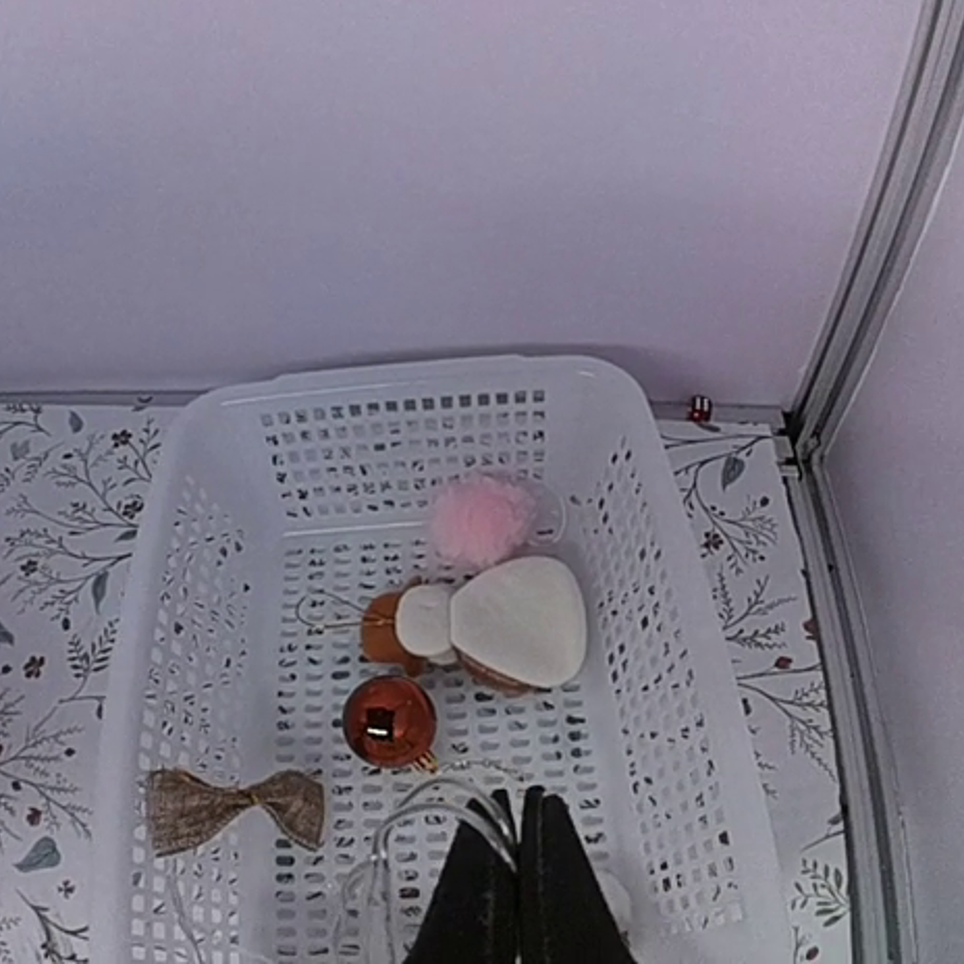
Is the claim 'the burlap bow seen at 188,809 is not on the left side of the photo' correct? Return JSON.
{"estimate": "no"}
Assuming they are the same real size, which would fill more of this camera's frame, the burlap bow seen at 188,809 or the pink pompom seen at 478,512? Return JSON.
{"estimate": "the burlap bow"}
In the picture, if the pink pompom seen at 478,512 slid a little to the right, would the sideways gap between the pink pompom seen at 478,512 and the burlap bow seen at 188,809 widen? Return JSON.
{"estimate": "yes"}
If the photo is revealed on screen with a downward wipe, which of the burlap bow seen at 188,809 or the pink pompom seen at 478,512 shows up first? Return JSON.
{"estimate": "the pink pompom"}
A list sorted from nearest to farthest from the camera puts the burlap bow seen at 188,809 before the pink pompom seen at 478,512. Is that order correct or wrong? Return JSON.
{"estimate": "correct"}
